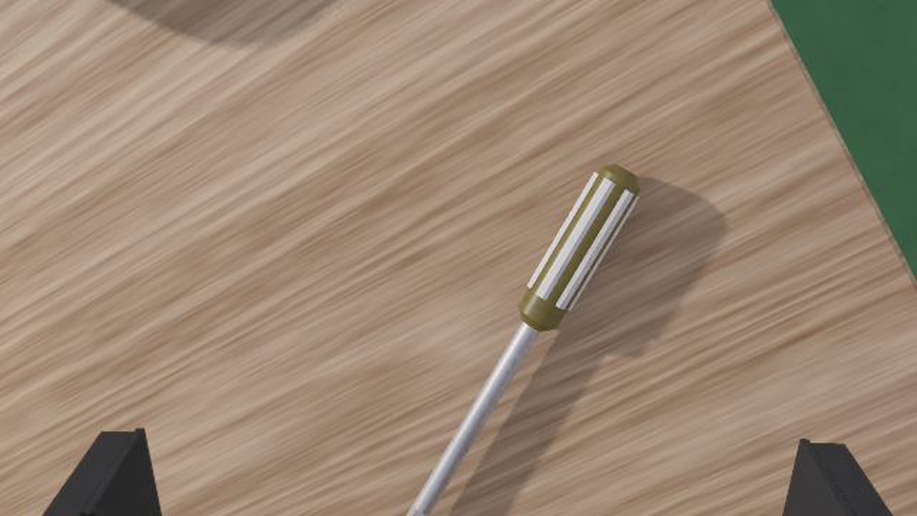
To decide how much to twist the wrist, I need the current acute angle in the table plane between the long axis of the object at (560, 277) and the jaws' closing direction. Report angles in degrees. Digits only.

61

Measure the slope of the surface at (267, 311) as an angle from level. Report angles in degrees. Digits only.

0

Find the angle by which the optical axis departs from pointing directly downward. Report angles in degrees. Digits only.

11

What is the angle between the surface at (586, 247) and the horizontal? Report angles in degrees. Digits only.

8

